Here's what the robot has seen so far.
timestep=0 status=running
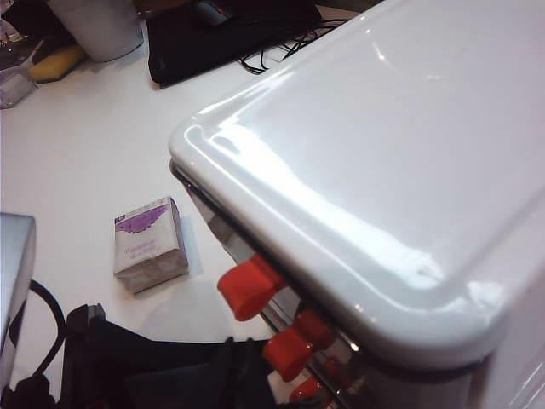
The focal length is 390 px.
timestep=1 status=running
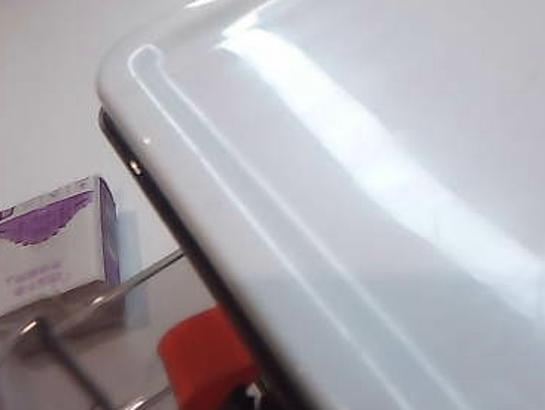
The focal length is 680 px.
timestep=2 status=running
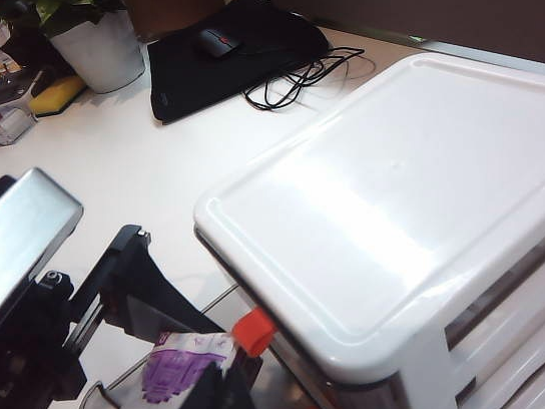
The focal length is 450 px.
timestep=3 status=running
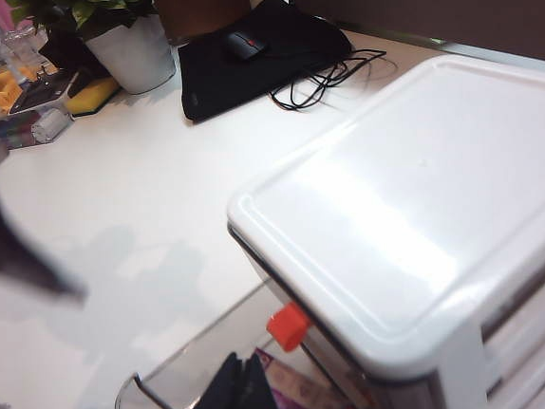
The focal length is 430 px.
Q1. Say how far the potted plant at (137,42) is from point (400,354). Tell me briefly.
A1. Estimated: 81.1 cm.

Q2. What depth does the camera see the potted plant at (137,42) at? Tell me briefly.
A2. I'd say 81.0 cm.

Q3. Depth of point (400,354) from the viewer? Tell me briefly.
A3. About 13.6 cm.

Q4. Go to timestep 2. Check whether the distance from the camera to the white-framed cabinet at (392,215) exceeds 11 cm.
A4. yes

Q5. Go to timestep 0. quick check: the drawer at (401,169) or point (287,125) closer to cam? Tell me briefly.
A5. Looks like the drawer at (401,169).

